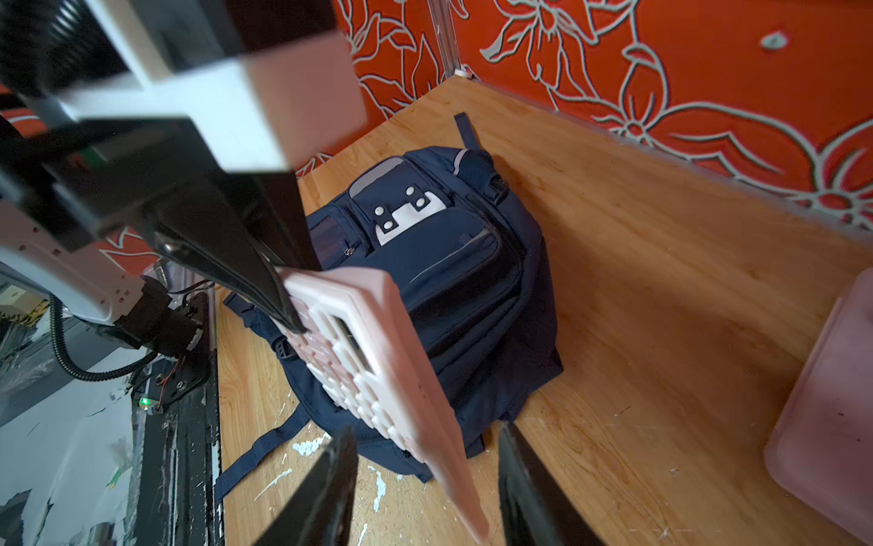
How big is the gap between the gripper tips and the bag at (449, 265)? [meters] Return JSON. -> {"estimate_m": 0.244}
